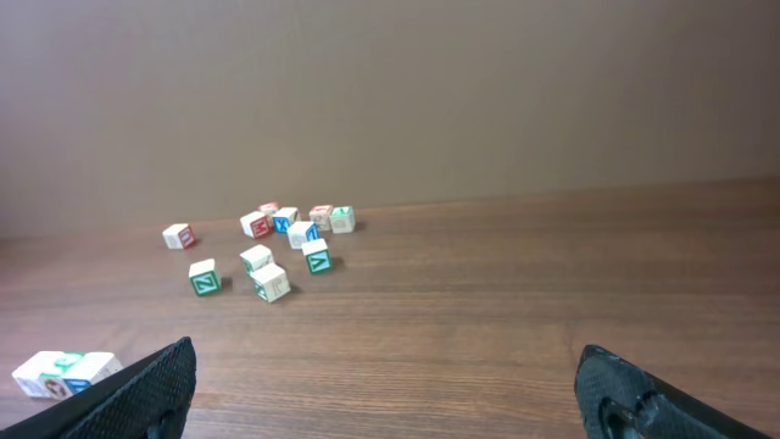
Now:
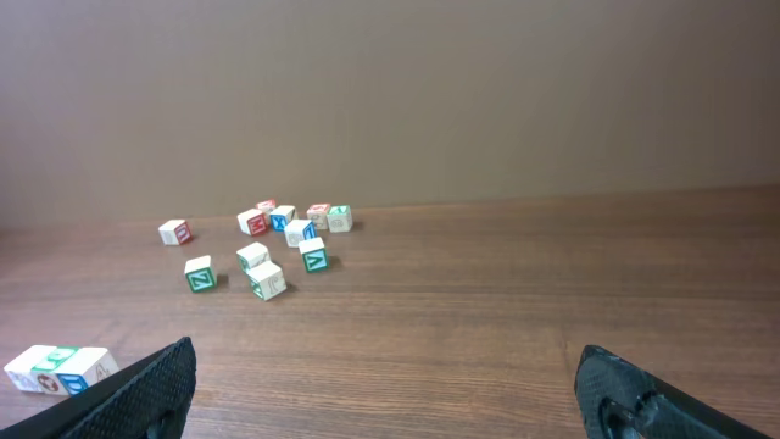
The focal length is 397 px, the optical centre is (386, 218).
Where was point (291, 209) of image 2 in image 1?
[294, 210]
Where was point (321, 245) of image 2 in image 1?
[324, 247]
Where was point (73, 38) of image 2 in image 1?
[75, 45]
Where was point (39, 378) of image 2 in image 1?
[47, 384]
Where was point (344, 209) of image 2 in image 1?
[346, 209]
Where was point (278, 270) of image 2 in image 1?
[281, 272]
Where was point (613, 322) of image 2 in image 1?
[618, 318]
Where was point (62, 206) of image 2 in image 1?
[67, 213]
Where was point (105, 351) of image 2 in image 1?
[111, 356]
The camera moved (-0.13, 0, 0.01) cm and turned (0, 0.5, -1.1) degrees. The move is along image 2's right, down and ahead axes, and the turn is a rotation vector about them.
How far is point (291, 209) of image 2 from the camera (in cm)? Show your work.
Same point in image 1: (294, 210)
Lens distortion: small
Corrected for the turn = (294, 210) rotated by (0, -0.5, 1.1) degrees = (291, 208)
Disparity in y = 208 − 209 = -1 px, too small to triangulate
Estimated depth ≈ 62.7 cm
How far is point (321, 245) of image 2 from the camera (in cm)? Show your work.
Same point in image 1: (324, 247)
Lens distortion: small
Corrected for the turn = (324, 247) rotated by (0, -0.5, 1.1) degrees = (320, 246)
Disparity in x = 320 − 321 = -1 px, too small to triangulate
Estimated depth ≈ 50.3 cm
